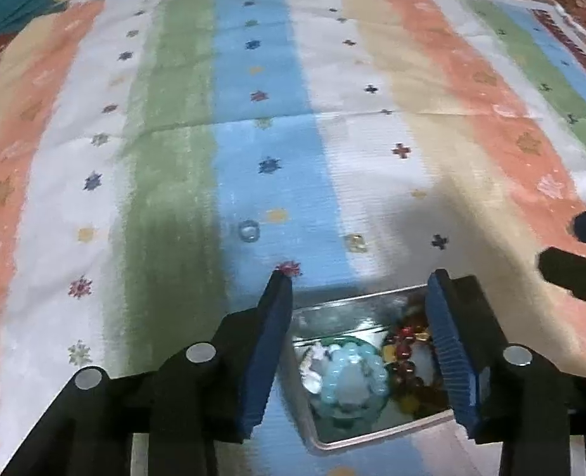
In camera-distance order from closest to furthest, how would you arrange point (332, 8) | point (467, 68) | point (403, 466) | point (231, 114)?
1. point (403, 466)
2. point (231, 114)
3. point (467, 68)
4. point (332, 8)

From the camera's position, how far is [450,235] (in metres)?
0.35

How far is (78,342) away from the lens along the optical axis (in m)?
0.28

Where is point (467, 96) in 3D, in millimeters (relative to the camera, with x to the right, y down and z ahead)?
(233, -189, 463)

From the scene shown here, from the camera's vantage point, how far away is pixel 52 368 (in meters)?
0.26

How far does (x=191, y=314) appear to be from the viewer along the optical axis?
0.980ft

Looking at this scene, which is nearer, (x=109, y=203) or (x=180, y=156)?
(x=109, y=203)

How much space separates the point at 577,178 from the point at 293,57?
16.37 inches

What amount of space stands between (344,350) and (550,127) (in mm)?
437

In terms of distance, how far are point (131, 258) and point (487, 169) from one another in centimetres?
38.0

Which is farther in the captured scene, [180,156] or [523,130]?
[523,130]

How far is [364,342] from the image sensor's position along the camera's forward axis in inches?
11.42

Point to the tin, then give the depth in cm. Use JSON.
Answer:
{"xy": [384, 434], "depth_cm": 19.9}

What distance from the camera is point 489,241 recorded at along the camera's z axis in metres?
0.35

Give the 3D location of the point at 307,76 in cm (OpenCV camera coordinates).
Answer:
(1.5, -20.4, 46.5)

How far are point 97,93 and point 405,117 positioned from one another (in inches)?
15.41

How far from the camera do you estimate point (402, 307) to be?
0.915 ft

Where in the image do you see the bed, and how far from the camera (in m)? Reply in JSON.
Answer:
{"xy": [175, 174], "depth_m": 0.372}

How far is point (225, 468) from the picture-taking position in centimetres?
23.4

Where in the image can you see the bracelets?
[352, 386]
